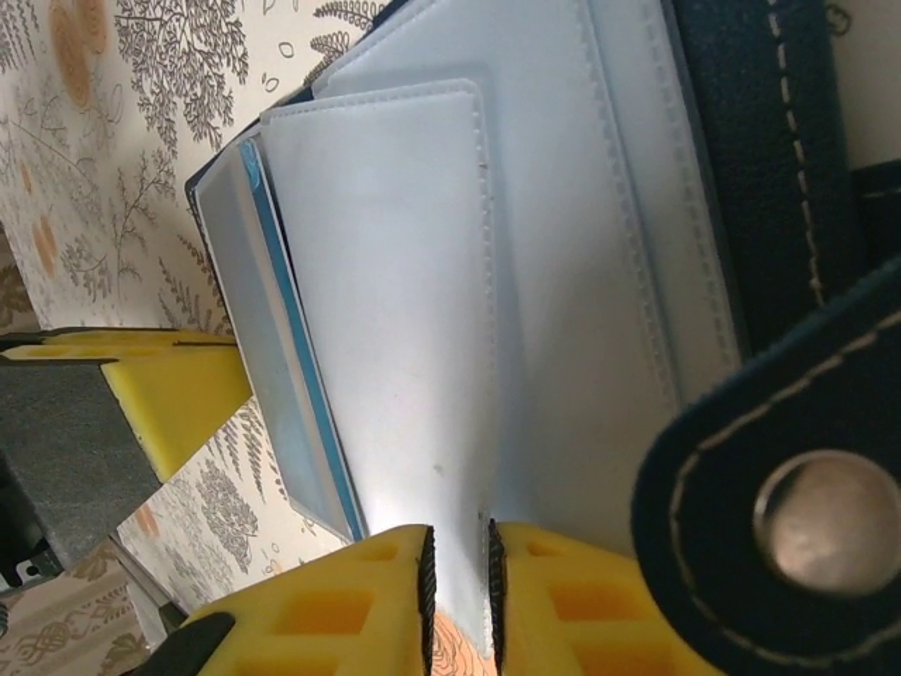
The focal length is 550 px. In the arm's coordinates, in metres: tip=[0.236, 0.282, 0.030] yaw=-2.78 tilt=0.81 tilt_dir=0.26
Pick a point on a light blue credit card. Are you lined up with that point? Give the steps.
Light blue credit card: at (289, 366)
Going straight down, the gripper lands at: (478, 535)
Offset right in the picture ≈ -0.060 m
Offset up in the picture ≈ 0.014 m
Picture right, in the arm's axes = (cos(yaw), sin(yaw)) = (cos(-2.78), sin(-2.78)) = (-0.935, -0.354)
Picture up, in the arm's axes = (-sin(yaw), cos(yaw)) = (0.354, -0.935)
Move = offset right * picture right + offset up * picture up = -0.060 * (-0.935, -0.354) + 0.014 * (0.354, -0.935) = (0.061, 0.008) m
New position = tip + move = (0.236, 0.282) + (0.061, 0.008) = (0.297, 0.290) m
Distance to move = sqrt(0.061^2 + 0.008^2) = 0.062 m
Lined up (within 0.02 m)? 0.062 >= 0.02, so no
